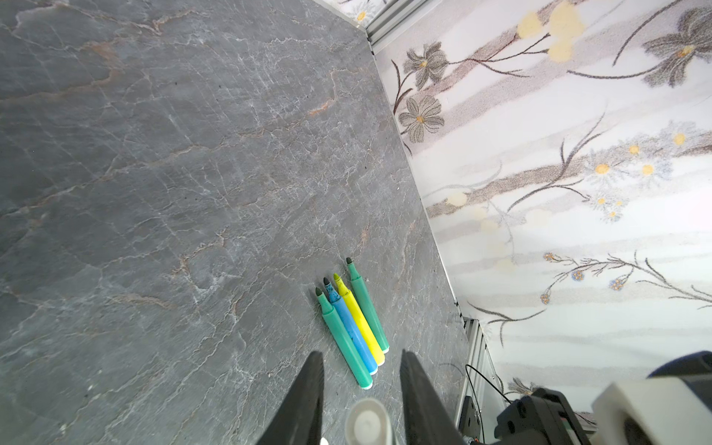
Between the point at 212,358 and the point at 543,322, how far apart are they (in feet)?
2.285

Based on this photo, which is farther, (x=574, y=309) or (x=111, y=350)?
(x=574, y=309)

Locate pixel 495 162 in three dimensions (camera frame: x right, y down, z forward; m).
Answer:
(0.290, -0.117, 0.549)

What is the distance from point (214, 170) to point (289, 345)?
155 millimetres

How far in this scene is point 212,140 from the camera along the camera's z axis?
210mm

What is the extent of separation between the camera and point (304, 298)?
246 mm

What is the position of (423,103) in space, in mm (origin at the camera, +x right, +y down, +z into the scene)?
(140, -258, 589)

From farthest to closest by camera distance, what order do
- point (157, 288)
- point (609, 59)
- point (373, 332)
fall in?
point (609, 59) → point (373, 332) → point (157, 288)

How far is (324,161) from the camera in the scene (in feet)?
1.051

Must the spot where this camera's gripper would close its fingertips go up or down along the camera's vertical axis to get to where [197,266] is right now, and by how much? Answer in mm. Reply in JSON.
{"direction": "up", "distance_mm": 19}

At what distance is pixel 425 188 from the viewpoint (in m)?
0.642

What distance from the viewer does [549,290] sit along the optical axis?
0.570m

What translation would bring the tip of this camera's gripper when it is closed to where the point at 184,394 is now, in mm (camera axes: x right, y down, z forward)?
(-113, 53, 64)

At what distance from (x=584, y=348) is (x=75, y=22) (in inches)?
35.23

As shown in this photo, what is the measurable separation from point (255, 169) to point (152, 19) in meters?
0.126

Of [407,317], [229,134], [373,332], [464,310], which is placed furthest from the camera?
[464,310]

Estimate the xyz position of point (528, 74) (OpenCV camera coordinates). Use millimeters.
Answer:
(317, -262, 480)

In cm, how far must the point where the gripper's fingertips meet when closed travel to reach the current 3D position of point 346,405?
20.8

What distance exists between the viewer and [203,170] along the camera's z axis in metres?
0.199

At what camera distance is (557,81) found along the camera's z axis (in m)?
0.463

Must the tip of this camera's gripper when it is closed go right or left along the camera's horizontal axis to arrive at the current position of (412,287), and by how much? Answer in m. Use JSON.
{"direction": "right", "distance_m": 0.086}

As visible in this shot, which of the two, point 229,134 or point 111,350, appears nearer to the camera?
point 111,350

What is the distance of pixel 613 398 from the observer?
9.0 cm

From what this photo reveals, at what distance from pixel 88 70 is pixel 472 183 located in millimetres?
606

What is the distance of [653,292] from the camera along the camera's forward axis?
1.583ft

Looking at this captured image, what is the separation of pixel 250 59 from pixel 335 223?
0.621ft

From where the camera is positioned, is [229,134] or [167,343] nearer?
[167,343]
